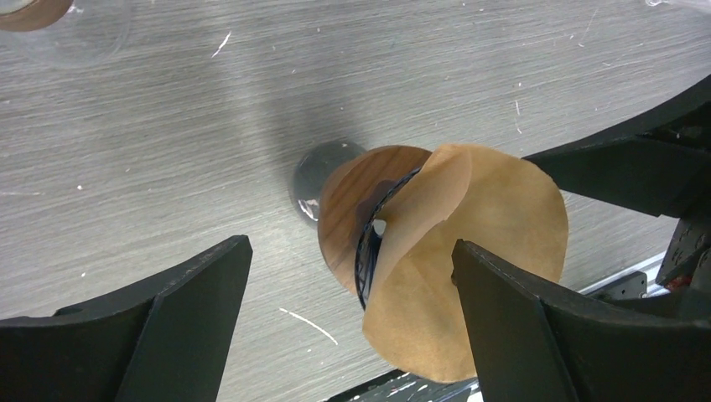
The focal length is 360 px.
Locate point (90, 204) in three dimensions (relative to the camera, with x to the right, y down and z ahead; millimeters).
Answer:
(-213, 1, 287)

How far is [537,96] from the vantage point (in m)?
0.412

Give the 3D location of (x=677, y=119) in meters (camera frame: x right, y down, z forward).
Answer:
(0.124, -0.032, 0.138)

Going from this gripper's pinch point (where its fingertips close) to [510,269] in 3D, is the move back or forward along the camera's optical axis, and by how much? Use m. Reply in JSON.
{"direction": "back", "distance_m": 0.043}

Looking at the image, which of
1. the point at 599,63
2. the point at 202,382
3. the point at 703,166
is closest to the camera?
the point at 202,382

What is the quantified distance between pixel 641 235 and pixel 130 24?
2.198 ft

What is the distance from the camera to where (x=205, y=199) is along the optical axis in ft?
1.038

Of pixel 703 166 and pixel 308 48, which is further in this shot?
pixel 308 48

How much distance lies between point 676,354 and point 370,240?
0.129 metres

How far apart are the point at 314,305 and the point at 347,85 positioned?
0.726 ft

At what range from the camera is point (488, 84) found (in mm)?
387

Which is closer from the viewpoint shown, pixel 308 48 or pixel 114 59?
pixel 114 59

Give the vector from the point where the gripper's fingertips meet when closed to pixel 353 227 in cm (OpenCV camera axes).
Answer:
(0.1, -0.4, 6.1)

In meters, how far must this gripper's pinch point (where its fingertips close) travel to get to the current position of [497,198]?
0.070

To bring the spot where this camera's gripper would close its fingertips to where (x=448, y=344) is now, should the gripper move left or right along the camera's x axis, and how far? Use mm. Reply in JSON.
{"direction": "right", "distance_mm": 44}

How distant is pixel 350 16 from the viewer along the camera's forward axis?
0.324 meters

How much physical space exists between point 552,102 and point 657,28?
184 mm

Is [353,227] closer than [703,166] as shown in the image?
No

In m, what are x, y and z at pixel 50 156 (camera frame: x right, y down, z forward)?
(-0.231, -0.036, 0.272)

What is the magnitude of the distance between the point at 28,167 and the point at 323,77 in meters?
0.240

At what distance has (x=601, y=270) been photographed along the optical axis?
514 mm

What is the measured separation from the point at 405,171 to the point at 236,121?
172mm

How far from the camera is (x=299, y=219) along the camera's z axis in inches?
13.72

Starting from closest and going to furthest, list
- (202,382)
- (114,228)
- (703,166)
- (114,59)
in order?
(202,382) < (703,166) < (114,59) < (114,228)

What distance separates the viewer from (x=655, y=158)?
0.155 m

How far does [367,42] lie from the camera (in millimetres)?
334

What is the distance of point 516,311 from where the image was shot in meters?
0.092
